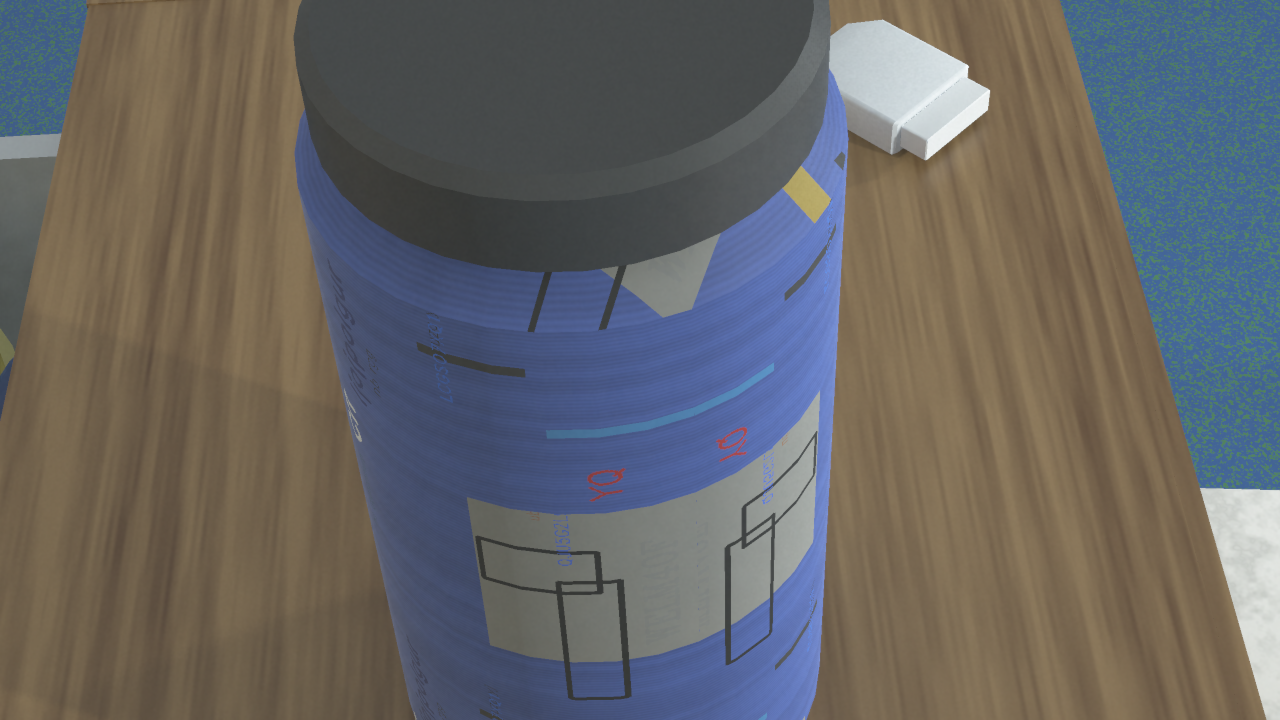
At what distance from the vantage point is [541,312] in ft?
0.767

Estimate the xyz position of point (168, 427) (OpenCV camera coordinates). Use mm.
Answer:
(-89, 13, 388)

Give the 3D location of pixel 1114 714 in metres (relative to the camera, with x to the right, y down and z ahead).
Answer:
(0.078, 0.058, 0.339)

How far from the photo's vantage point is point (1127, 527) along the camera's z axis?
36.4cm

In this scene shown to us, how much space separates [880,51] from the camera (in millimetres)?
439

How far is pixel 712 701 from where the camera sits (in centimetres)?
29.9

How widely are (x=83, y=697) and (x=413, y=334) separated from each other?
0.140 m

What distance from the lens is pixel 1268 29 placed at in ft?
6.642

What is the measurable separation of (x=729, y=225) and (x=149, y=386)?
193 mm

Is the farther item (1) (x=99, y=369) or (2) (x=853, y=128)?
(2) (x=853, y=128)

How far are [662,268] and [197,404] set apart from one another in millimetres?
180

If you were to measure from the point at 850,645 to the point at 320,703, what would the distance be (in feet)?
0.295

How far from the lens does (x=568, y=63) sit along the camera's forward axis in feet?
0.768

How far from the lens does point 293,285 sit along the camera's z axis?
0.411m

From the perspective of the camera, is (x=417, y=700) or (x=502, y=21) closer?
(x=502, y=21)

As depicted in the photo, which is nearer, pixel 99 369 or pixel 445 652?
pixel 445 652

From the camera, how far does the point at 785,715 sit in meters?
0.320

